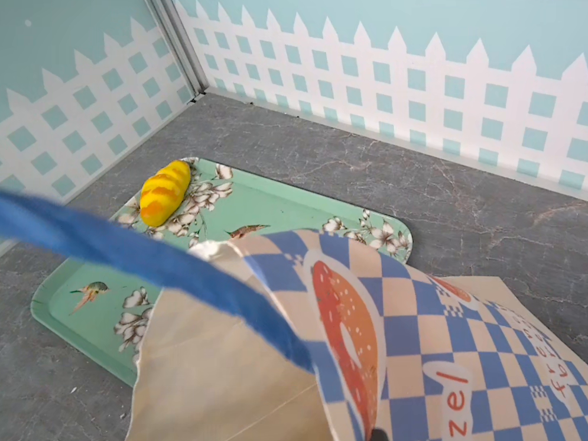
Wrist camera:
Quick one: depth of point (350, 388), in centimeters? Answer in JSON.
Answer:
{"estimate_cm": 8.9}
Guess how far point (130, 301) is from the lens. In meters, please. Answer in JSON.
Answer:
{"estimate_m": 0.563}
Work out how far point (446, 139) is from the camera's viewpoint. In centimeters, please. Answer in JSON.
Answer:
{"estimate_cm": 60.0}
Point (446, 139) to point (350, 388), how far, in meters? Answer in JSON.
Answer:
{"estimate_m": 0.582}
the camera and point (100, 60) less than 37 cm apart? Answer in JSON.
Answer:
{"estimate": false}
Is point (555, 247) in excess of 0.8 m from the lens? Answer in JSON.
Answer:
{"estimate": false}
